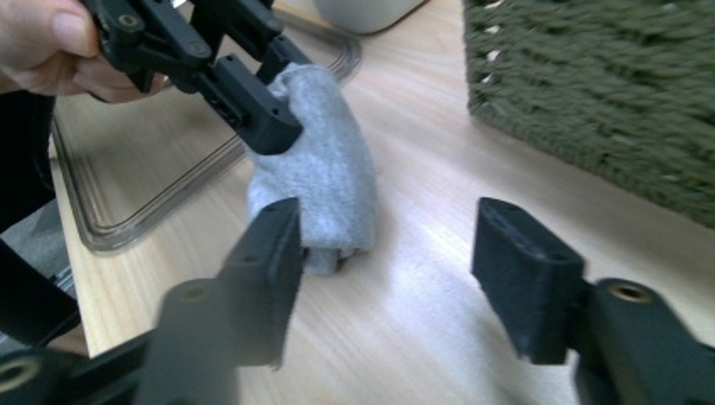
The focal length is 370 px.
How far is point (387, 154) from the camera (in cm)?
17.9
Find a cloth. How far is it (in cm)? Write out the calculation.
Position in the image: (321, 172)
Endpoints: (311, 64), (311, 272)
Size in pixels = 272 - 64 = 208 px
True size ≈ 8.2 cm
Distance from the camera = focal length × true size / size in pixels = 370 × 8.2 / 208 = 14.6 cm
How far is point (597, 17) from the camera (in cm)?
10.3
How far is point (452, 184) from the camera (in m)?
0.157
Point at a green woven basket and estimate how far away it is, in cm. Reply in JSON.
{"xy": [592, 71], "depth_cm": 11.4}
